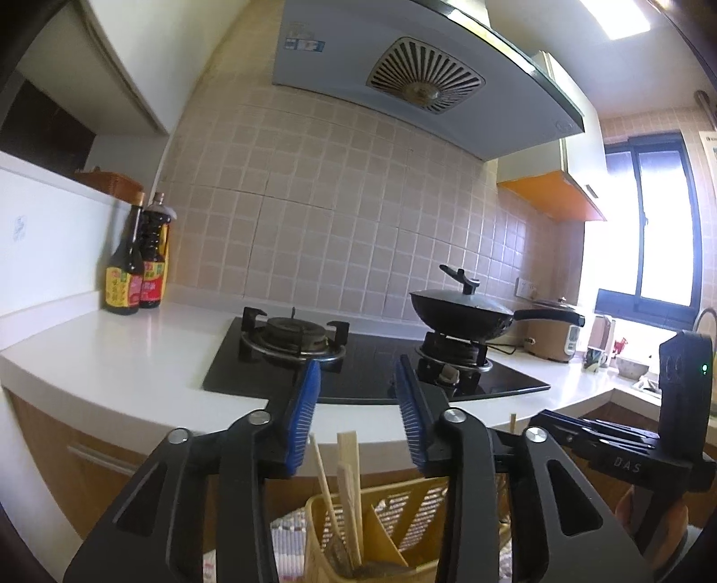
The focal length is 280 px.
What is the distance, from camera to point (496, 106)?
0.63m

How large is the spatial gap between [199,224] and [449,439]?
32.77 inches

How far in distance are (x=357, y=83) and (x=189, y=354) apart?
2.913 ft

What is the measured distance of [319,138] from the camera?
77.0cm

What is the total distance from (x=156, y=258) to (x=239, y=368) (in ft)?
1.37

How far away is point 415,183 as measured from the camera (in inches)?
35.21

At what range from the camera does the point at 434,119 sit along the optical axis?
824mm

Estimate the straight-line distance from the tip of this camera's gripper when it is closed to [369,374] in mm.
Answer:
364

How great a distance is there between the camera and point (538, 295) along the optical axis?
3.914 feet

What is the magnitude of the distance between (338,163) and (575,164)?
88.5cm

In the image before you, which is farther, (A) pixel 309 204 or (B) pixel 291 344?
(A) pixel 309 204

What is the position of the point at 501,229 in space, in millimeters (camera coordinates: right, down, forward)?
(615, -293, 1050)

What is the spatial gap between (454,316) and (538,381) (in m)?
0.28

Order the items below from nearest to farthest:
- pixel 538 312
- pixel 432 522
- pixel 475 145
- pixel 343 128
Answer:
pixel 432 522 → pixel 538 312 → pixel 343 128 → pixel 475 145

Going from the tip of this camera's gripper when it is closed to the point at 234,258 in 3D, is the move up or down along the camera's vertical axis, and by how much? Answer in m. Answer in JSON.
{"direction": "up", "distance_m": 0.151}

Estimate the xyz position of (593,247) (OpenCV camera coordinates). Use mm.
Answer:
(1264, -269, 1062)

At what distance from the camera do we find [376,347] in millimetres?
681

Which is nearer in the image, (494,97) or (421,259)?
(494,97)

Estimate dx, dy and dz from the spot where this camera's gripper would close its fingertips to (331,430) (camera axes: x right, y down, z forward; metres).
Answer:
(-0.029, 0.112, 0.148)

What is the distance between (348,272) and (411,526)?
0.74 metres

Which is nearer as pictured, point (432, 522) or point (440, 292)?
point (432, 522)

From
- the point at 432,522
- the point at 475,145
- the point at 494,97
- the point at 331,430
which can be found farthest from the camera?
the point at 475,145

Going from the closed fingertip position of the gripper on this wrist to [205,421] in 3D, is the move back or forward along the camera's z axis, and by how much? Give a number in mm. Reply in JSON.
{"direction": "forward", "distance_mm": 99}

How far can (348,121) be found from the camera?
2.588ft

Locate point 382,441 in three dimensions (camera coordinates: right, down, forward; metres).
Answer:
(0.026, 0.158, 0.274)

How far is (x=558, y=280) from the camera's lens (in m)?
1.18

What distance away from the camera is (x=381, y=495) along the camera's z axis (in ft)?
0.52
